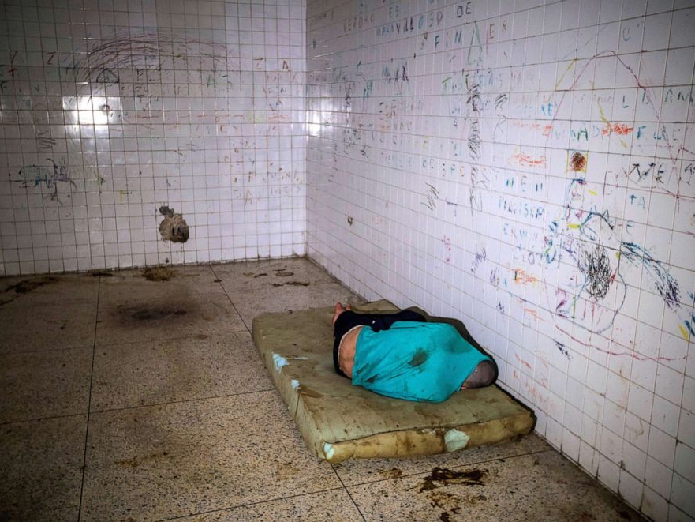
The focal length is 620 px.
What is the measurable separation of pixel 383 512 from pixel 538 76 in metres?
2.07

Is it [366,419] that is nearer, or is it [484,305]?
[366,419]

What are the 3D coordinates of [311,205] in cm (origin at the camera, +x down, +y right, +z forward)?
(-57, -38, 642)

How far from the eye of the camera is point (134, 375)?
3.80 metres

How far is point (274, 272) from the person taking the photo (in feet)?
20.0

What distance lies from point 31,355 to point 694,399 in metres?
3.81

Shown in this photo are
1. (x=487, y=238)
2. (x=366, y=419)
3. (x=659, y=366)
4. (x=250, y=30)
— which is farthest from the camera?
(x=250, y=30)

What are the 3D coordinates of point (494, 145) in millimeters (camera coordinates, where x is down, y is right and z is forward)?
(-607, 773, 3273)

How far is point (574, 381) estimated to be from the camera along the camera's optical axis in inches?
112

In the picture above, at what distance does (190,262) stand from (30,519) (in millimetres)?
3989

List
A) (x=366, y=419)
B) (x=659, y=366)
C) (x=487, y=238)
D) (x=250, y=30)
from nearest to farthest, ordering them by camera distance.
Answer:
(x=659, y=366)
(x=366, y=419)
(x=487, y=238)
(x=250, y=30)

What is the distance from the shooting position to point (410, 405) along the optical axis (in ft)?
9.92

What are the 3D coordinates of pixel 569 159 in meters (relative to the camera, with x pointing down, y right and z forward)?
(-0.45, 0.99, 2.76)

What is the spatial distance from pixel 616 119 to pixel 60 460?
288 centimetres

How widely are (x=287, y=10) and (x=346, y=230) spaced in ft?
7.69

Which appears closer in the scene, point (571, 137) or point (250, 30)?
point (571, 137)

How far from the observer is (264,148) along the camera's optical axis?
6.32 meters

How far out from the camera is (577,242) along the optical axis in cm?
276

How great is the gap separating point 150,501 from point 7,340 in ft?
7.71

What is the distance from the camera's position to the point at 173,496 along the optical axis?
264 centimetres

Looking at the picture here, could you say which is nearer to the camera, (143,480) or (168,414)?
(143,480)

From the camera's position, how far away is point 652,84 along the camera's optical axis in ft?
7.64

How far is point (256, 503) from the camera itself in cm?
260
